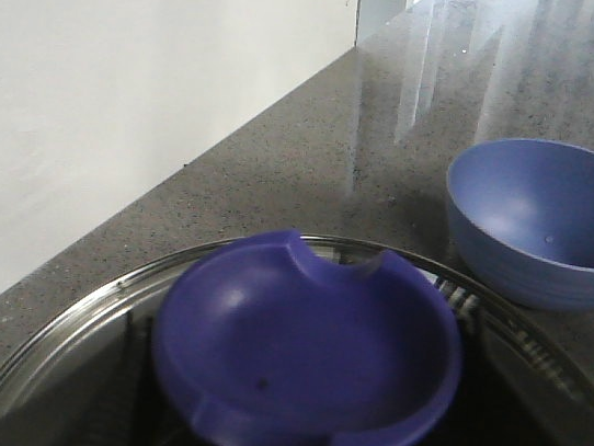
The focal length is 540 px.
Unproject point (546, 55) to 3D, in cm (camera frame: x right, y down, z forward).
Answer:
(32.9, -22.1, 70.2)

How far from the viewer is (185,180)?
1.553 feet

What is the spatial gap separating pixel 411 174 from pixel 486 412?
40.2 centimetres

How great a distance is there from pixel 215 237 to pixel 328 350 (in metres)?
0.31

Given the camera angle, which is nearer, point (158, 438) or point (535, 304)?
point (158, 438)

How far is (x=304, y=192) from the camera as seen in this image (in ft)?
1.52

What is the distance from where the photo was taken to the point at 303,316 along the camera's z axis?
0.396ft

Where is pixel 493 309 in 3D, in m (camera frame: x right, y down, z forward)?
(0.063, 0.028, 0.173)

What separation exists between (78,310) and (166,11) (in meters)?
0.30

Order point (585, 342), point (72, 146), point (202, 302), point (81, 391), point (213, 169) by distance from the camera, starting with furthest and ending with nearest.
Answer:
point (213, 169) > point (72, 146) > point (585, 342) > point (202, 302) > point (81, 391)

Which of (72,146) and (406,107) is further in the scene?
(406,107)

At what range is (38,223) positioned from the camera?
1.238 ft

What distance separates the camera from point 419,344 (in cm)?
11.0

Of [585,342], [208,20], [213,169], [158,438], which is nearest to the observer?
[158,438]

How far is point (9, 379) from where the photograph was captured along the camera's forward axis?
0.15 meters

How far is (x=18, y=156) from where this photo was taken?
1.128 feet

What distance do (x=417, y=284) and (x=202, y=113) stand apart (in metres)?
0.40

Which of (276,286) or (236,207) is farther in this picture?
(236,207)

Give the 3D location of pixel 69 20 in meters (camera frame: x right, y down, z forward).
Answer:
(-0.142, -0.127, 0.338)

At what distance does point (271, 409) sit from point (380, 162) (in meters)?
0.42

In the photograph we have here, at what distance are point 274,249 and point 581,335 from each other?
0.979 ft

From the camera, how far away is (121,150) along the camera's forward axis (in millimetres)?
418

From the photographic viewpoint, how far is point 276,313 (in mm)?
121
